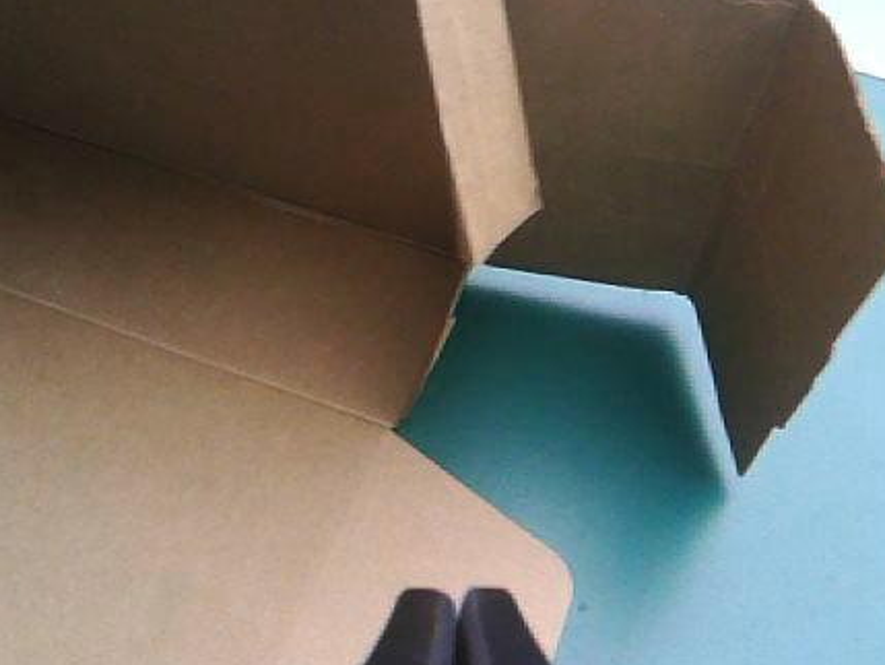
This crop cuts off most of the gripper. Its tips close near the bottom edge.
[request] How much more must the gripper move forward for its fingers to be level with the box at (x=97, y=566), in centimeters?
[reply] 24.7cm ahead.
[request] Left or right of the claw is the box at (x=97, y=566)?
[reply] I'm going with left.
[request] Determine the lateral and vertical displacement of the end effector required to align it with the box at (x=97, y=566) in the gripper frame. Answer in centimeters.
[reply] It's 13.7cm left and 13.2cm down.
